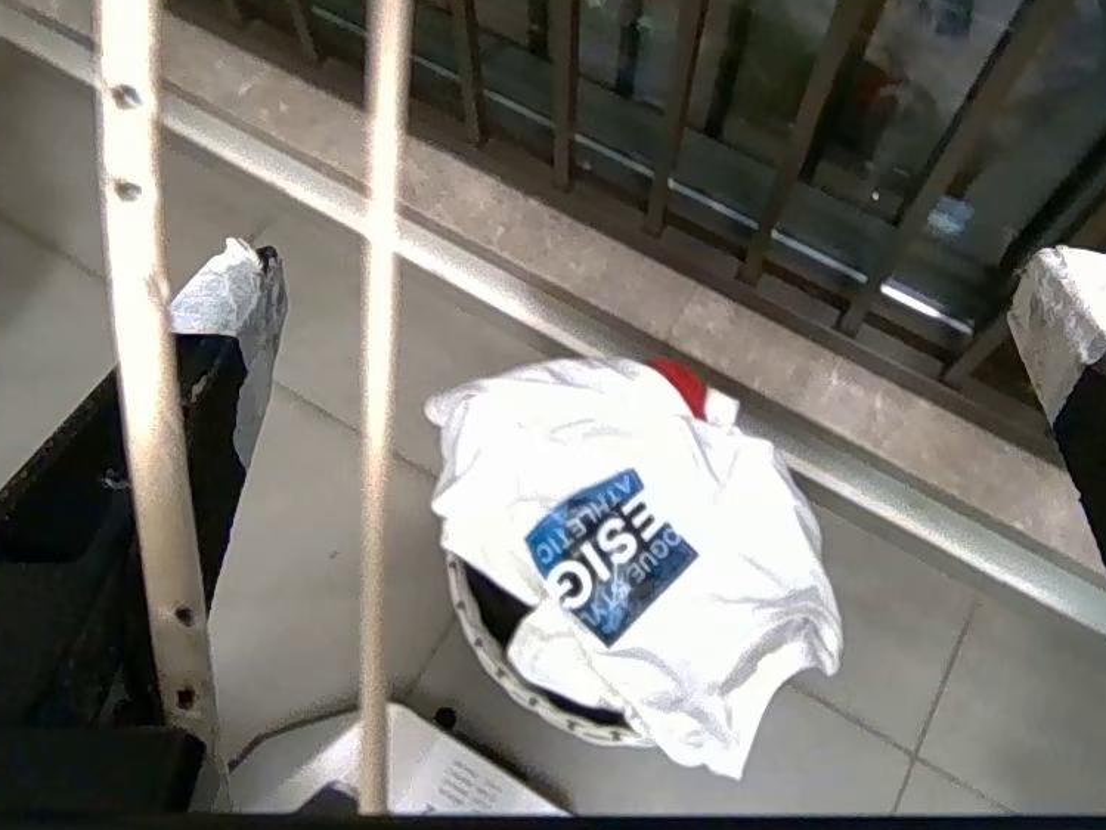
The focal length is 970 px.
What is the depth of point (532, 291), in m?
1.327
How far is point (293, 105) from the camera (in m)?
1.308
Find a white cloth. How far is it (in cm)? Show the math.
Pixel: (622, 508)
Endpoints: (437, 424), (811, 666)
Size in pixels = sqrt((811 - 437)**2 + (666 - 424)**2) = 445 px
Physical size ~ 45.1 cm
Distance from the camera = focal length * physical size / size in pixels = 970 * 45.1 / 445 = 98.3 cm
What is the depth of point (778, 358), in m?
1.148
